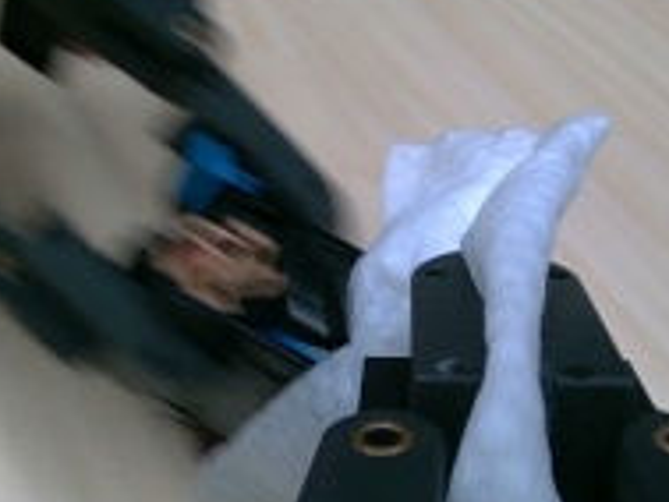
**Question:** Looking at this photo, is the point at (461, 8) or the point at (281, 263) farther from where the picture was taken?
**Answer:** Farther: the point at (461, 8)

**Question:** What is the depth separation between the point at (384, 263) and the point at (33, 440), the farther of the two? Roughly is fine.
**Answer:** Around 7 centimetres, I think.

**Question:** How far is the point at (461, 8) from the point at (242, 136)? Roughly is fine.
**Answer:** approx 18 centimetres

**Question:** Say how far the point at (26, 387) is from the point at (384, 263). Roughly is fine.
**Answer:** Straight line: 11 centimetres.

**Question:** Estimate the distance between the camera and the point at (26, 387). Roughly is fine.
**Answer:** Maybe 18 centimetres.

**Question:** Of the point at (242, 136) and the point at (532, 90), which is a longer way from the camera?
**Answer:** My answer is the point at (532, 90).

